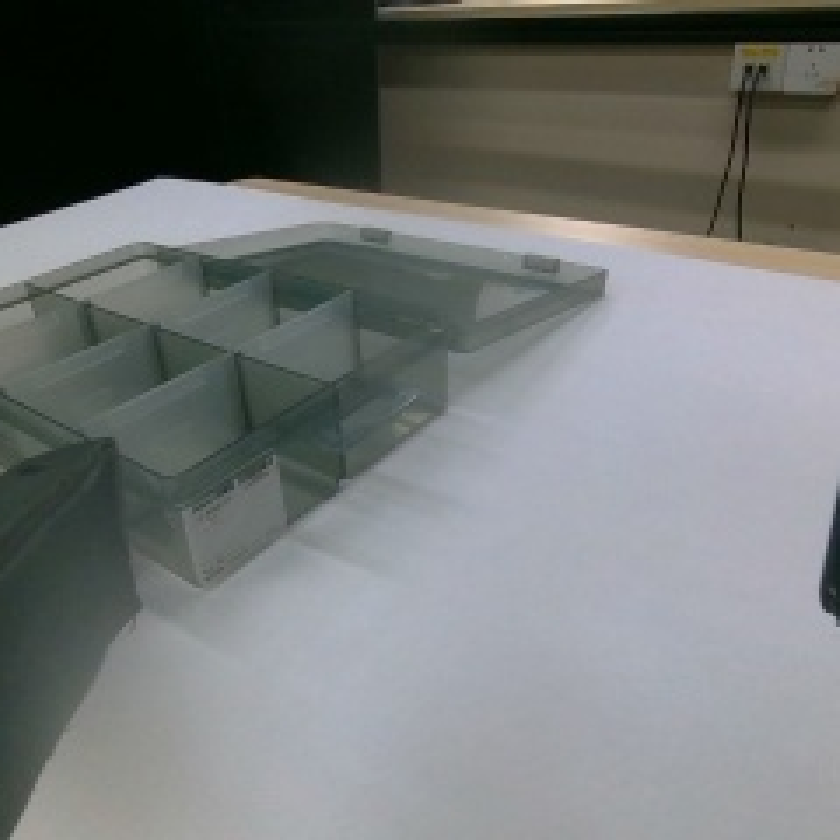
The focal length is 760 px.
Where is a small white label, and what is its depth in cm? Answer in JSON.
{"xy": [232, 519], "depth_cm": 22.0}
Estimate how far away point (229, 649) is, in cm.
20.4
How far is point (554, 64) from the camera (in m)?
1.48
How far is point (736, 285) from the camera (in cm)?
39.0
